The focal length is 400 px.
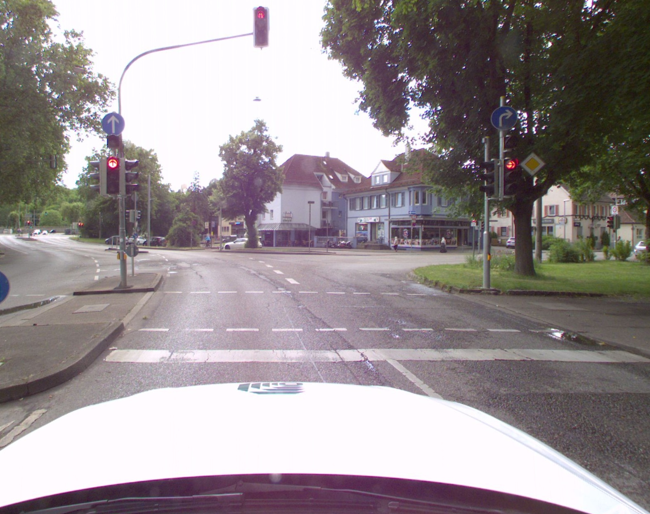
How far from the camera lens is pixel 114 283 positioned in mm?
11034

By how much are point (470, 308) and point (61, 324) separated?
7717 millimetres

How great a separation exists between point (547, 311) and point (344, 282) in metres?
5.56

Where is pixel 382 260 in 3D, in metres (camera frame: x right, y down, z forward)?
(3.44, 0.18, 26.46)

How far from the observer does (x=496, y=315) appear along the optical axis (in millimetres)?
8341

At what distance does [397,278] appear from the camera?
49.8 ft

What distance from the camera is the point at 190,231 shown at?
137ft

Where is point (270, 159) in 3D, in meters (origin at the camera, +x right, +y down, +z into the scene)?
(-4.91, -8.39, 34.05)

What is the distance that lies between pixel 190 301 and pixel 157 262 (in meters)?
13.1

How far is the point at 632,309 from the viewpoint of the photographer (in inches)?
381

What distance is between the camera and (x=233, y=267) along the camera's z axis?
17735 mm

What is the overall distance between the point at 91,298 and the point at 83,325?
3.80 meters

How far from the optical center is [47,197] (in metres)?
47.8

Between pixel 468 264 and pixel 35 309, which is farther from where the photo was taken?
pixel 468 264

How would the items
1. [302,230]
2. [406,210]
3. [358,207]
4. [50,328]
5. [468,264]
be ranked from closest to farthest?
[50,328] → [468,264] → [406,210] → [358,207] → [302,230]

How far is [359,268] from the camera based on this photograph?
63.7 ft

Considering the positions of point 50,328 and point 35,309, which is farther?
point 35,309

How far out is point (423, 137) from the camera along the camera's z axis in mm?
17016

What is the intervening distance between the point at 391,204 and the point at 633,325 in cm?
4170

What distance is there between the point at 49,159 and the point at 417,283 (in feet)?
102

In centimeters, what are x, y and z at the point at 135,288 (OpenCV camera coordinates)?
(-493, 81, 978)

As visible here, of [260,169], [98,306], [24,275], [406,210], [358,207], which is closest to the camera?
[98,306]

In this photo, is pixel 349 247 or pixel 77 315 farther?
pixel 349 247
